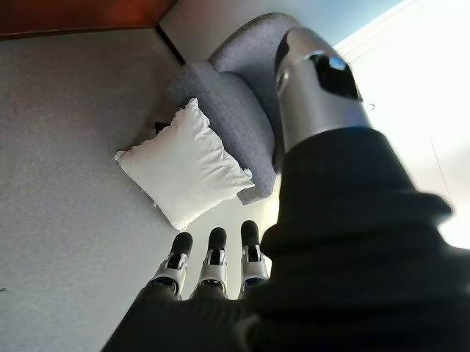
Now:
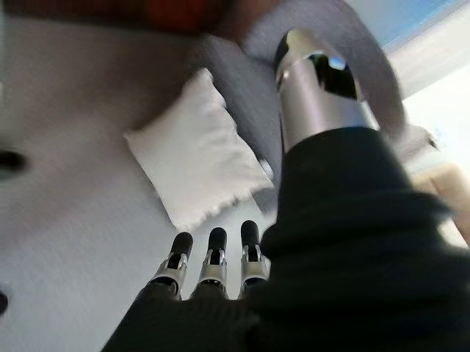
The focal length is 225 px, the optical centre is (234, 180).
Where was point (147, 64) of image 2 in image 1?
[112, 70]
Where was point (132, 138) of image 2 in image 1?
[124, 160]
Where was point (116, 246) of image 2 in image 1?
[137, 255]
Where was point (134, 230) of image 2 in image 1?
[146, 238]
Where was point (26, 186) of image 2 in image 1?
[51, 223]
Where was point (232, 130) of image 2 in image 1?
[221, 148]
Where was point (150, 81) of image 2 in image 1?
[120, 90]
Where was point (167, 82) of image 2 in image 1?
[135, 88]
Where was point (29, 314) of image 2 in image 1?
[92, 326]
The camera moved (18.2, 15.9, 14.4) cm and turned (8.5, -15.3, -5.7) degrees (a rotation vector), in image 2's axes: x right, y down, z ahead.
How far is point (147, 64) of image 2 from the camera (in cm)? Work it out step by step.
Same point in image 1: (112, 70)
Lens distortion: small
Without the rotation = (112, 70) rotated by (-8.5, 15.3, 5.7) degrees = (194, 110)
Shift in x = 194 − 147 = 47 px
Pixels from centre = 194 − 234 = -40 px
Depth = (focal length × move right − pixels from centre × move ahead) ÷ shift = (225 × 18.2 − (-40) × 14.4) ÷ 47 = (4095 − (-576)) ÷ 47 = 4671 ÷ 47 = 99.4 cm
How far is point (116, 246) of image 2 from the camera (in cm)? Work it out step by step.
Same point in image 1: (137, 255)
Lens distortion: small
Without the rotation = (137, 255) rotated by (-8.5, 15.3, 5.7) degrees = (191, 279)
Shift in x = 191 − 116 = 75 px
Pixels from centre = 191 − 234 = -43 px
Depth = (focal length × move right − pixels from centre × move ahead) ÷ shift = (225 × 18.2 − (-43) × 14.4) ÷ 75 = (4095 − (-619.2)) ÷ 75 = 4714.2 ÷ 75 = 62.9 cm
